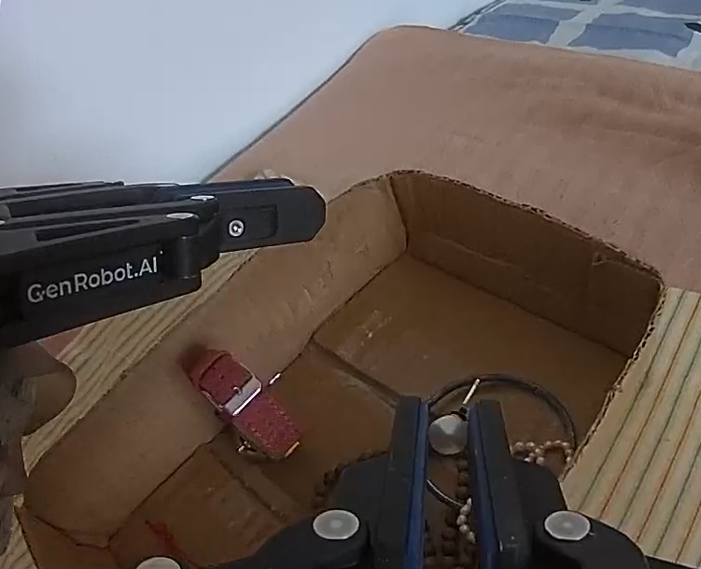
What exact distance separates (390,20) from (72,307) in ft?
1.93

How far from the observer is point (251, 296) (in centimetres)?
28.6

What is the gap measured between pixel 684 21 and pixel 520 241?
48.8cm

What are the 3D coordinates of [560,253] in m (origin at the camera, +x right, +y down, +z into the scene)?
(0.095, -0.014, 0.249)

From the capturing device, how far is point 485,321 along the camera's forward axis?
0.29 meters

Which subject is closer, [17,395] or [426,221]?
[17,395]

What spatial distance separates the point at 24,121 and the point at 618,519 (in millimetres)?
441

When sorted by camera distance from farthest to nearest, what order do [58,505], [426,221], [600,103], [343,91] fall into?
[343,91], [600,103], [426,221], [58,505]

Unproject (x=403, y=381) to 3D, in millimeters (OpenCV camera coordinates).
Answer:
(25, 47, 279)

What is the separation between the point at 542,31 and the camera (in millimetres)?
585

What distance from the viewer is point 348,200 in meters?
0.30

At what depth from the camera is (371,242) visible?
0.32 metres

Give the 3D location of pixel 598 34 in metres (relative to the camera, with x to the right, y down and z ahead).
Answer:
(0.267, -0.278, 0.548)

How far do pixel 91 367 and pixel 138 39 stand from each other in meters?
0.25

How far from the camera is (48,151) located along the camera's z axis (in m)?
0.39

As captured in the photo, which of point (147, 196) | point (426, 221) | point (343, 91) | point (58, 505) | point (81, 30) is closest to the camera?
point (147, 196)

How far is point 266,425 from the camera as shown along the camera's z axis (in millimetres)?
235

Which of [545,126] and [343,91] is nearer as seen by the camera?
[545,126]

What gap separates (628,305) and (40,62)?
41.1 centimetres

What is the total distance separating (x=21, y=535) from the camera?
0.28 meters

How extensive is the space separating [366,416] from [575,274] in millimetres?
119

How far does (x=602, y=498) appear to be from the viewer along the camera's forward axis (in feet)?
0.69

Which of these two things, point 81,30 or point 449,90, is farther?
point 449,90
